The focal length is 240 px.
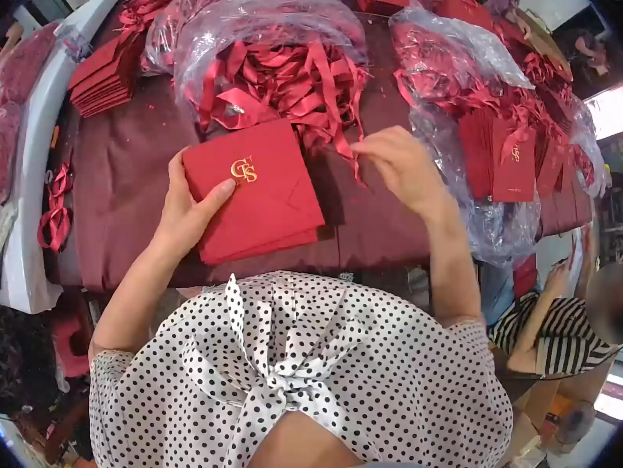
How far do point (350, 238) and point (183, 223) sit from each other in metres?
0.21

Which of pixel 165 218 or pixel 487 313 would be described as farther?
pixel 487 313

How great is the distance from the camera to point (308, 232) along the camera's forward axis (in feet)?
0.89

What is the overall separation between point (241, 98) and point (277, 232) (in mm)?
172

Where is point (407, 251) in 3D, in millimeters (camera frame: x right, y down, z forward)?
(143, 25, 335)

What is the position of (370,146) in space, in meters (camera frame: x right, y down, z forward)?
(0.069, -0.103, 0.263)

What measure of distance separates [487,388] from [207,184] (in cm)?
35.4

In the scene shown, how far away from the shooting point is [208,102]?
248 mm

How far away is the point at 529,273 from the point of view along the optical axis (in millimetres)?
579

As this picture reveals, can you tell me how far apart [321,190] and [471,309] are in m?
0.29

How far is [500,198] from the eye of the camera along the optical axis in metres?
0.30

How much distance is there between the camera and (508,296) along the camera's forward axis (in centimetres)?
60.2

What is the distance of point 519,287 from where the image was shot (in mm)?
583

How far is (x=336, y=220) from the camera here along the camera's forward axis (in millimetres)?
323

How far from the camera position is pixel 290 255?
319 mm

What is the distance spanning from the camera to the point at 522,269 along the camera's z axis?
59.0 cm

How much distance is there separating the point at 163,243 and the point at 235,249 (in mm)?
81

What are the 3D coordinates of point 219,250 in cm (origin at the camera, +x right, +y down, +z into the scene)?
(-10.2, 1.9, 25.0)

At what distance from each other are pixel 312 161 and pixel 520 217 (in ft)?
1.44
